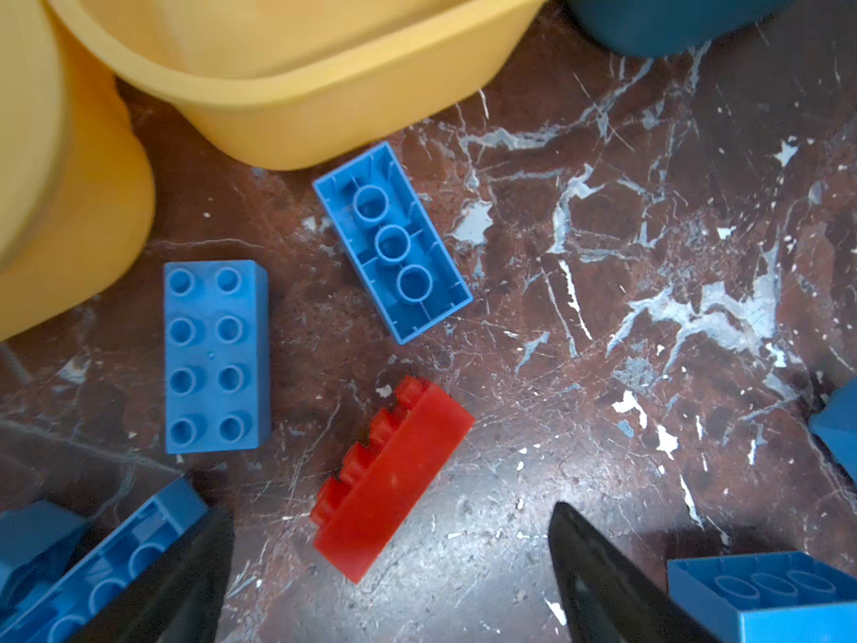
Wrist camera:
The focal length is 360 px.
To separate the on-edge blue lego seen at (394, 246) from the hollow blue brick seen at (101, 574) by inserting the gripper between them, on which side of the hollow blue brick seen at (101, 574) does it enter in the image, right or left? right
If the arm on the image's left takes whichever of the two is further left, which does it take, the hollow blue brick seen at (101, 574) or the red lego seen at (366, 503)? the hollow blue brick
